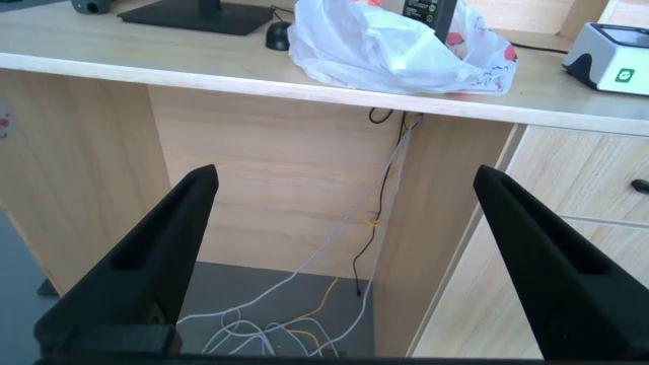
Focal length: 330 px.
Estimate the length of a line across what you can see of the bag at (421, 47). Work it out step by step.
Actual span ≈ 30.1 cm
Edges: (290, 47), (512, 47)
Apparent span = 512 - 290 = 222 px
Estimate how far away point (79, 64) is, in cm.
41.1
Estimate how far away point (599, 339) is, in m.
0.07
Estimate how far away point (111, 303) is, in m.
0.07
